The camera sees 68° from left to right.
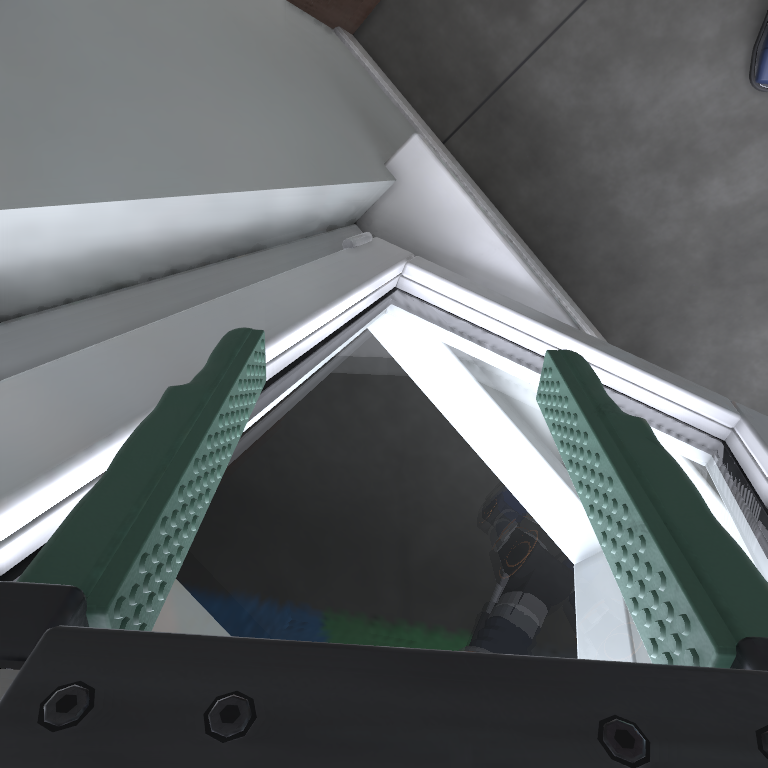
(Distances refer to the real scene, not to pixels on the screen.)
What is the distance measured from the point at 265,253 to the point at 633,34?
3.312ft

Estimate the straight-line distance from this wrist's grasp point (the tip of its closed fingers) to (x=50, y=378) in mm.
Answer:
188

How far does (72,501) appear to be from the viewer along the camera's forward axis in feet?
0.778

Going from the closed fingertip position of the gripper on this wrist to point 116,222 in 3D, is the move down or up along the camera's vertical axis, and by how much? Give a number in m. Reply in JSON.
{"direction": "up", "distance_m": 0.081}

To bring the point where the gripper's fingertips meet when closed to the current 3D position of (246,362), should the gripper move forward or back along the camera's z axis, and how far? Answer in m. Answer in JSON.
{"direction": "back", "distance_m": 0.024}

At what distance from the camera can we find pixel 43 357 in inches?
11.92

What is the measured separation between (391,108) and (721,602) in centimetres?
120.9

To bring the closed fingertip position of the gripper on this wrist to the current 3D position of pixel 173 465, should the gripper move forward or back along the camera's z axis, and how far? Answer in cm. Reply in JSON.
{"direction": "back", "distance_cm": 6.4}

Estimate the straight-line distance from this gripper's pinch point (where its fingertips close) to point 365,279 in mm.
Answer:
431

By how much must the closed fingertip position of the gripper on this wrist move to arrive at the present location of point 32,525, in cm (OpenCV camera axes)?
(-14.1, 6.0, 5.1)

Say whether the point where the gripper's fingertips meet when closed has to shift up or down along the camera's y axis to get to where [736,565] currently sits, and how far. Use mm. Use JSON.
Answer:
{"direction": "down", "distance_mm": 34}

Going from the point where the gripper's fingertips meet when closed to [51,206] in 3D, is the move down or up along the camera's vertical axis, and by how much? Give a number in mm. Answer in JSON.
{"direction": "up", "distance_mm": 72}

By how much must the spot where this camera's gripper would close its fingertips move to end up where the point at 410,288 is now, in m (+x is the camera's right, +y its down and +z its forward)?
(0.028, -0.117, 0.562)

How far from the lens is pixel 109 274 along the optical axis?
35.3cm

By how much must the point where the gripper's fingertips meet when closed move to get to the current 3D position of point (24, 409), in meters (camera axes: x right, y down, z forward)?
(-0.159, 0.016, 0.073)

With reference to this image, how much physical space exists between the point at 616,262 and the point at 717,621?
132.8cm

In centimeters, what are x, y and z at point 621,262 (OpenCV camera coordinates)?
(53.4, -27.3, 127.7)

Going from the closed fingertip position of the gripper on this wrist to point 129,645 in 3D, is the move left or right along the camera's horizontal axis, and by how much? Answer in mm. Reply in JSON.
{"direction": "left", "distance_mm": 32}

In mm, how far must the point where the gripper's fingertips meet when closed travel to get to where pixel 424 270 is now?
570

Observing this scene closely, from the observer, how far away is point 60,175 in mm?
265
